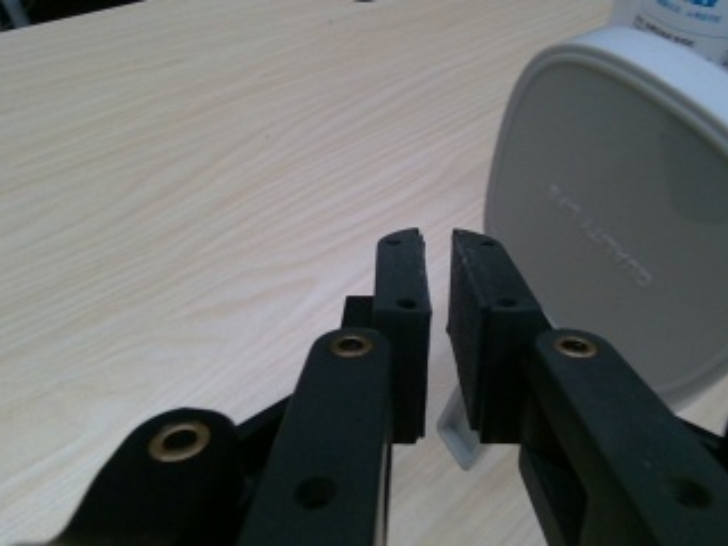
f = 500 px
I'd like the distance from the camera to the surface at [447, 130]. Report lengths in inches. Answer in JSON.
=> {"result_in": 14.3}
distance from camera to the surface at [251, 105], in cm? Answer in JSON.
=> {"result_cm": 37.4}
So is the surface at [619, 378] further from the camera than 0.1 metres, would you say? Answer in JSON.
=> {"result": false}
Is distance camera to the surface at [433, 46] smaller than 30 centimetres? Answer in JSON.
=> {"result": false}
